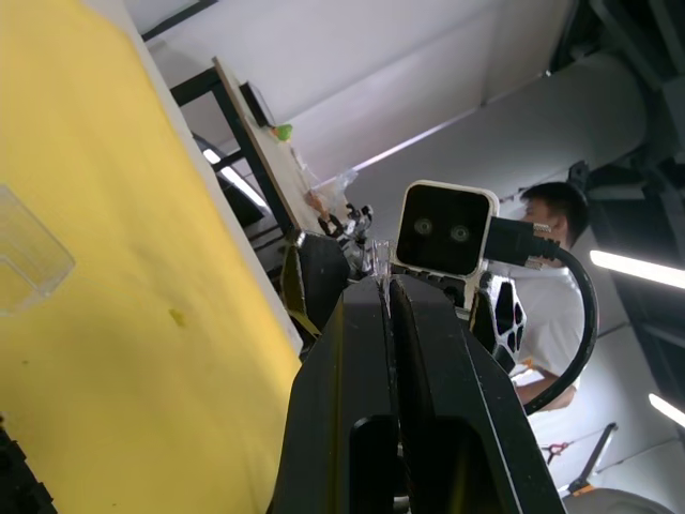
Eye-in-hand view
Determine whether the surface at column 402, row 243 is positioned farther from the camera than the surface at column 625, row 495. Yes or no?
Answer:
no
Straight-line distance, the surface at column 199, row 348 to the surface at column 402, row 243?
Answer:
Somewhere around 0.223 metres.
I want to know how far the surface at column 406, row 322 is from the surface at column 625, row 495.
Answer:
They're about 0.330 metres apart.
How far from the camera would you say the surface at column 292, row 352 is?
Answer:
0.615 metres, roughly.
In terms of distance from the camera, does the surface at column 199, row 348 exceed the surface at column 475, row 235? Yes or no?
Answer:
yes
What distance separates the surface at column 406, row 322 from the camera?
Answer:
Maybe 0.076 metres.
